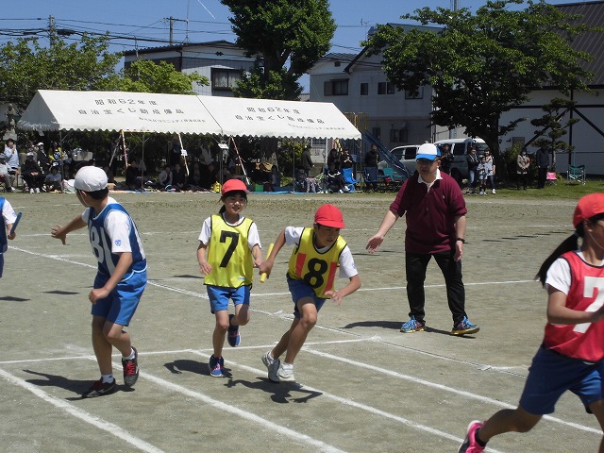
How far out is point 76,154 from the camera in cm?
4175

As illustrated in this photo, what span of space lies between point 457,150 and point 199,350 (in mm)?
37553

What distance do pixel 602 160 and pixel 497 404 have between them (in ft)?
147

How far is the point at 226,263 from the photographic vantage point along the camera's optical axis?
7.54 meters

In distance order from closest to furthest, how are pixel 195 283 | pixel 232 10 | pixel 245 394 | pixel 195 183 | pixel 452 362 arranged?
pixel 245 394 < pixel 452 362 < pixel 195 283 < pixel 195 183 < pixel 232 10

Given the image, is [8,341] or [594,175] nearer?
[8,341]

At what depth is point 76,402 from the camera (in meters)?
6.71

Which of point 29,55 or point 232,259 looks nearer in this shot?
point 232,259

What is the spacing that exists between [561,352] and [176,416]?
9.30ft

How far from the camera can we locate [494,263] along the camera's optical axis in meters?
15.6

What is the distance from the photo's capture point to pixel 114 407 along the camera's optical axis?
6609mm

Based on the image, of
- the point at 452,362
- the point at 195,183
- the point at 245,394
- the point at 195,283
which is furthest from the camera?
the point at 195,183

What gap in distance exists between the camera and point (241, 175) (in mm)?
39375

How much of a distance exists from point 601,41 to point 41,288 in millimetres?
46713

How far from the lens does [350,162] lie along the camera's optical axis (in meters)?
38.8

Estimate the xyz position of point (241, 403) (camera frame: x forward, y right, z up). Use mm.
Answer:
(6793, -446, -1295)

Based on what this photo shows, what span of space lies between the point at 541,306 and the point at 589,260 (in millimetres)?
7022

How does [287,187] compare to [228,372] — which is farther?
[287,187]

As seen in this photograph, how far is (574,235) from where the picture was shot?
4.81 metres

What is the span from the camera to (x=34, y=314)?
1023cm

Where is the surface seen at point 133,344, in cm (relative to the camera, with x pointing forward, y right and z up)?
(887, -161, -113)

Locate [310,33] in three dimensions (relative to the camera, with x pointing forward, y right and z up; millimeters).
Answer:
(47469, 410, 9871)

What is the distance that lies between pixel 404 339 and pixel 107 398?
356cm
